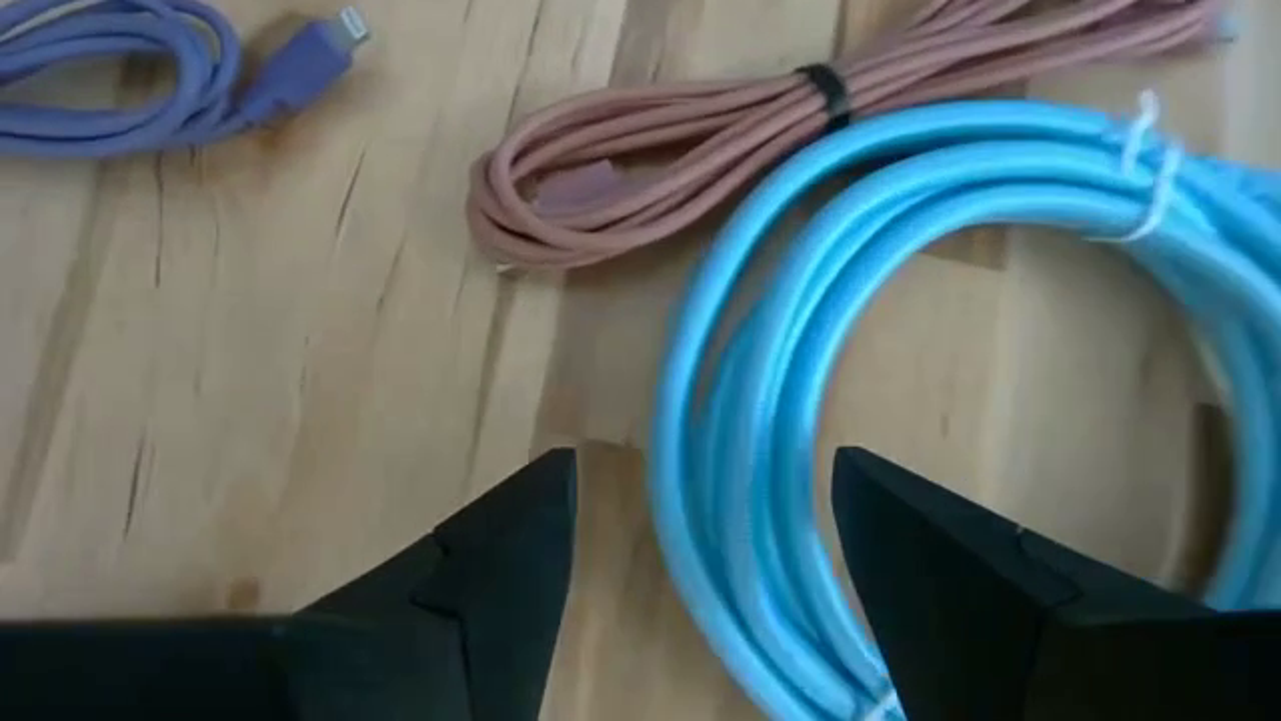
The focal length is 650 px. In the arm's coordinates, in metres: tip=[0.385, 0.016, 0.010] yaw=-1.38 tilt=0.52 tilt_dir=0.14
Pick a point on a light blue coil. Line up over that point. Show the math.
Light blue coil: pixel (1011, 161)
Going straight down, the gripper lands at: (715, 472)
Error right in the image ≈ 0.056 m
Error up in the image ≈ 0.056 m
Image right, in the arm's axes = (cos(yaw), sin(yaw)) = (cos(-1.38), sin(-1.38)) = (0.190, -0.982)
Image up, in the arm's axes = (-sin(yaw), cos(yaw)) = (0.982, 0.190)
Move = error right × image right + error up × image up = 0.056 × (0.190, -0.982) + 0.056 × (0.982, 0.190) = (0.066, -0.044) m
Target = tip + move = (0.385, 0.016) + (0.066, -0.044) = (0.451, -0.028) m
Length of the move = √(0.066² + (-0.044)²) = 0.079 m
Already lined up (within 0.02 m)? 0.079 ≥ 0.02, so no
